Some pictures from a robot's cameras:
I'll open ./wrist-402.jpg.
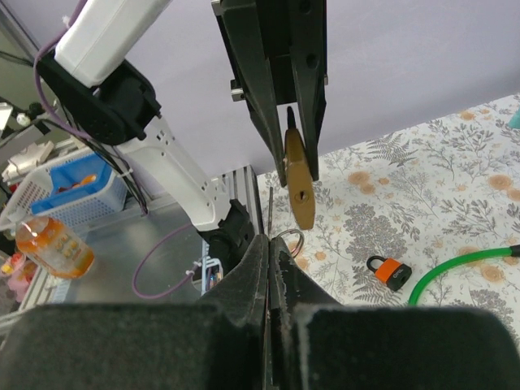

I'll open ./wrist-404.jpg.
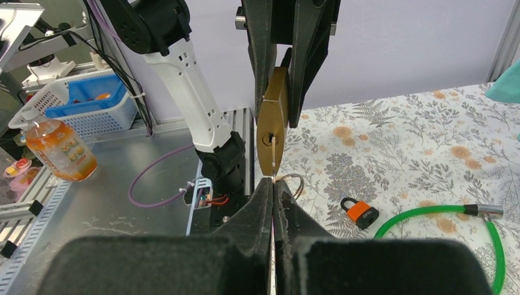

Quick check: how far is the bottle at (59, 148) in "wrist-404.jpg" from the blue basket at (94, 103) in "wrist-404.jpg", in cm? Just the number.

18.5

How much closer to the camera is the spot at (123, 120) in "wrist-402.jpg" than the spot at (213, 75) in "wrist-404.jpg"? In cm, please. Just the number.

38.6

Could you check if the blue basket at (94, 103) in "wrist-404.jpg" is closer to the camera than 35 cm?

No

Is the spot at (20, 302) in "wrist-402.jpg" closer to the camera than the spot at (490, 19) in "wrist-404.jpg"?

No

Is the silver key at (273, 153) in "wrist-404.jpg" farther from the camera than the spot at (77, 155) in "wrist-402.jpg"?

No

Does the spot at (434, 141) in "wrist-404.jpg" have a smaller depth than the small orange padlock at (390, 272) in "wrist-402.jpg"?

No

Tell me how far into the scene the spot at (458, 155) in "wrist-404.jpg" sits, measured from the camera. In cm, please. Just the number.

62.4

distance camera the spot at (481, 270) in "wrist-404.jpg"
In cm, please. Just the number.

3.1

